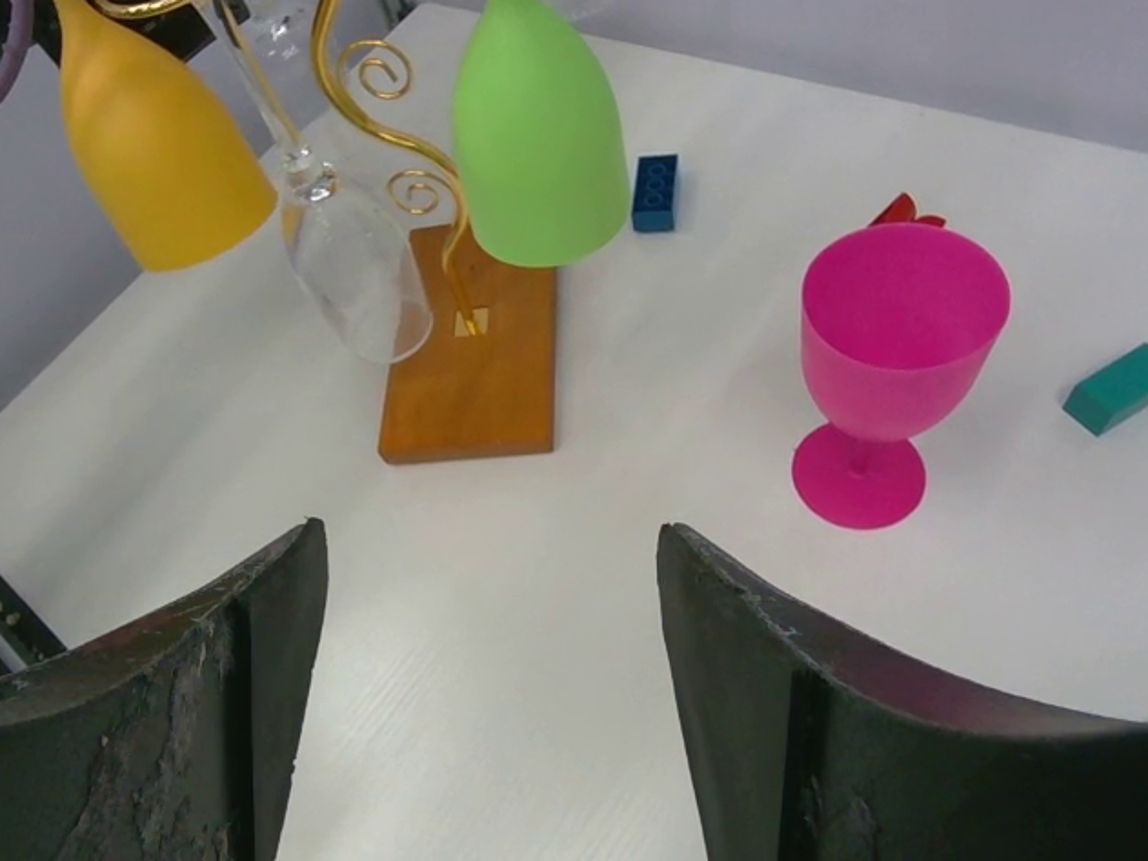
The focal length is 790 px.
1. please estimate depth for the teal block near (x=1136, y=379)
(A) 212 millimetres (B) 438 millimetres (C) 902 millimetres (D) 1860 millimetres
(B)
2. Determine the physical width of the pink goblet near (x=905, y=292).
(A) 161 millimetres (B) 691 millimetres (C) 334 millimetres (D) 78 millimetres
(D)
